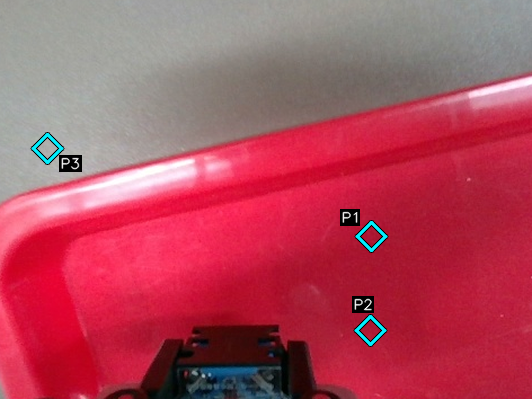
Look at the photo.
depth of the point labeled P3 175 mm.
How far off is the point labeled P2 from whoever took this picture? 191 mm.
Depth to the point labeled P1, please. 183 mm.
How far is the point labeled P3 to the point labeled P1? 137 mm.
